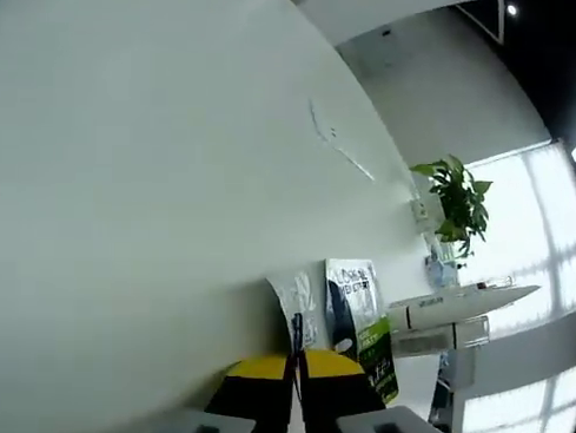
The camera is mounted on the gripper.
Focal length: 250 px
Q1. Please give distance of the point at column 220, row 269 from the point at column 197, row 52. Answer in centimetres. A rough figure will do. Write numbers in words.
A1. fourteen centimetres

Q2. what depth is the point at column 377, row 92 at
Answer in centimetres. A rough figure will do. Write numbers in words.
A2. two hundred fifty-five centimetres

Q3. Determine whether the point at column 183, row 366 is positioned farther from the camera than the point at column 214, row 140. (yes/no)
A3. no

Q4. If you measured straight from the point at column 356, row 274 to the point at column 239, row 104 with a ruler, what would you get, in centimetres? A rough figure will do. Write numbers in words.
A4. seventeen centimetres

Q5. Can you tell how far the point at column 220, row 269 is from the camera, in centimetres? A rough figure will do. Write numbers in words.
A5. eleven centimetres

